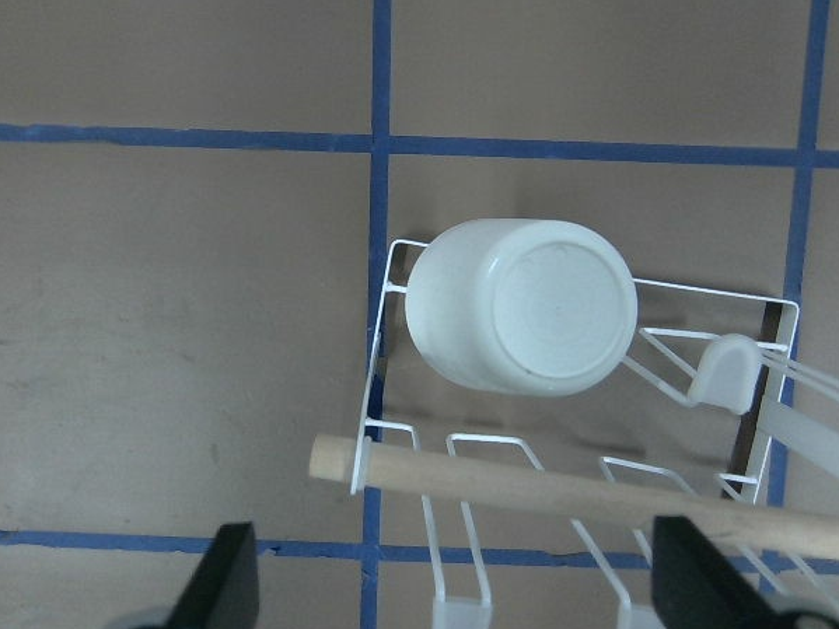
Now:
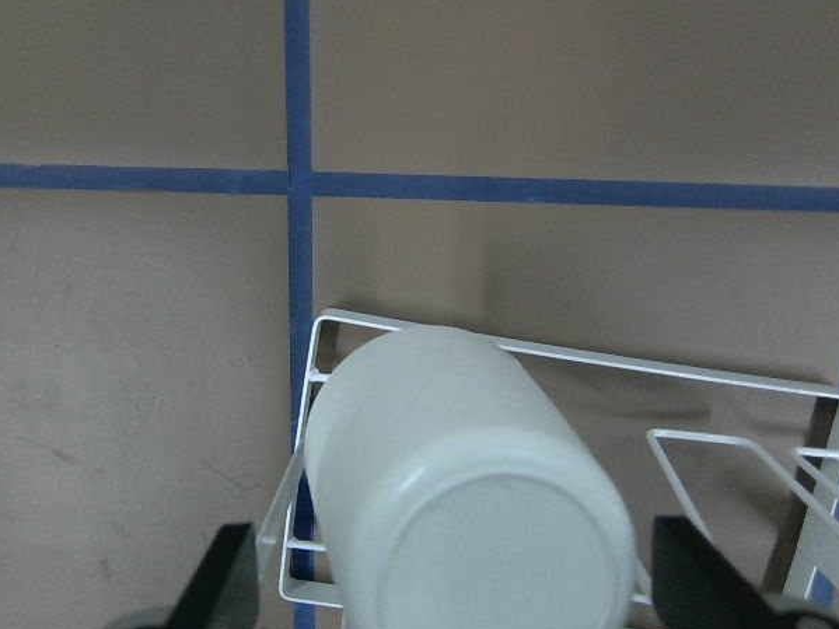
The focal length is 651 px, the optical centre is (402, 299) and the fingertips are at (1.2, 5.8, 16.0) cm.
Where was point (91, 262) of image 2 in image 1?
[219, 203]
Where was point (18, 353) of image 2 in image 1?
[157, 274]
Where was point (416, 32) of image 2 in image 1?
[469, 35]
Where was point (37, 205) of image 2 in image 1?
[181, 159]
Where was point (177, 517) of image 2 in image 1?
[275, 408]
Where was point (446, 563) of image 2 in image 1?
[530, 290]
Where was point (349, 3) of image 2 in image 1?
[421, 13]
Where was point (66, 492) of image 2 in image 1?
[188, 387]
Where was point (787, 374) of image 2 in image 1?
[743, 289]
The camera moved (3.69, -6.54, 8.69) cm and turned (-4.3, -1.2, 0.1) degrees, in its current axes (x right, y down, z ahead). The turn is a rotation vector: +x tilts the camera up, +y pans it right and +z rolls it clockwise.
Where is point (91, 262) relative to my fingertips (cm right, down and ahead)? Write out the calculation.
In image 1: (219, 203)
Lens distortion: small
Without the rotation = (219, 203) rotated by (4.3, 1.2, -0.1) degrees = (231, 153)
Disparity in x = 231 − 91 = 140 px
Pixels from centre = 231 − 402 = -171 px
Depth = (focal length × move right − pixels from centre × move ahead) / disparity = (651 × 3.69 − (-171) × 8.69) / 140 = (2402.19 − (-1485.99)) / 140 = 3888.18 / 140 = 27.8 cm
Right of the camera = (x − centre x) × depth / focal length = (91 − 402) × 27.8 / 651 = -13.3 cm
Down from the camera = (y − centre y) × depth / focal length = (262 − 299) × 27.8 / 651 = -1.6 cm
From the fingertips = (right, down, depth) − fingertips = (-13.3, -1.6, 27.8) − (1.2, 5.8, 16.0) = (-14.5, -7.4, 11.8) cm
Is that point where the fingertips would close? no
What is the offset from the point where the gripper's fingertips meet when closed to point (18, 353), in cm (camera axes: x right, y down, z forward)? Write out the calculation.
In image 1: (157, 274)
Lens distortion: small
Without the rotation = (157, 274) rotated by (4.3, 1.2, -0.1) degrees = (171, 226)
Disparity in x = 171 − 18 = 153 px
Pixels from centre = 171 − 402 = -231 px
Depth = (focal length × move right − pixels from centre × move ahead) / disparity = (651 × 3.69 − (-231) × 8.69) / 153 = (2402.19 − (-2007.39)) / 153 = 4409.58 / 153 = 28.8 cm
Right of the camera = (x − centre x) × depth / focal length = (18 − 402) × 28.8 / 651 = -17.0 cm
Down from the camera = (y − centre y) × depth / focal length = (353 − 299) × 28.8 / 651 = 2.4 cm
From the fingertips = (right, down, depth) − fingertips = (-17.0, 2.4, 28.8) − (1.2, 5.8, 16.0) = (-18.2, -3.4, 12.8) cm
Is that point where the fingertips would close? no
